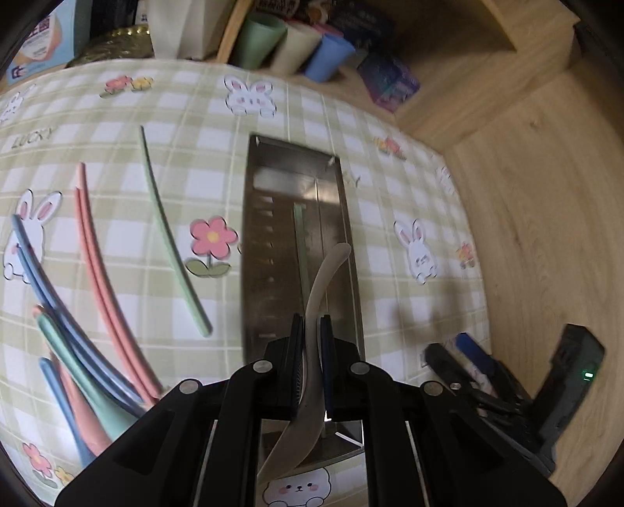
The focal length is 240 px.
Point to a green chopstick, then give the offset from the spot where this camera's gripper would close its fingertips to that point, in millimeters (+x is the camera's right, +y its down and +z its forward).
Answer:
[300, 230], offset (-10, -63, 105)

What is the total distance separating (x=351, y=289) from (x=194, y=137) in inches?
8.75

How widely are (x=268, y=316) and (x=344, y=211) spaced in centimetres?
11.5

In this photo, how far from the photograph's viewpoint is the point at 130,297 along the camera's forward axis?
0.146 m

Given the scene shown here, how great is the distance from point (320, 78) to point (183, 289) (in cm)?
46.1

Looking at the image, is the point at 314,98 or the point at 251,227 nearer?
the point at 251,227

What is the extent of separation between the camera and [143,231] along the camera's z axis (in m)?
0.164

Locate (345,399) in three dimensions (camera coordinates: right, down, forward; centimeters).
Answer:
(1.2, 4.7, 7.0)

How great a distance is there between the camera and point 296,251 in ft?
0.744

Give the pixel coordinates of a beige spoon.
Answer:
[320, 281]

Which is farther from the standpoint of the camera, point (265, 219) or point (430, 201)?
point (430, 201)

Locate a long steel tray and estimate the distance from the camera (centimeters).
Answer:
[265,234], 21.7 centimeters

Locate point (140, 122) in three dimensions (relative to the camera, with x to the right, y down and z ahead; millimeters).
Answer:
(-188, -151, 183)

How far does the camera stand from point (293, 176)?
25.2 cm

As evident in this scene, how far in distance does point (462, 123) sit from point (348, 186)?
0.381m

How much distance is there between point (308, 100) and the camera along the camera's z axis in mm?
319

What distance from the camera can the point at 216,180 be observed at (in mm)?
210

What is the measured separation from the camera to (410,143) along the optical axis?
1.439 ft

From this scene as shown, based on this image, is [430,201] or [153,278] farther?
[430,201]

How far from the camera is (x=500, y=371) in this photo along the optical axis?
0.520 ft
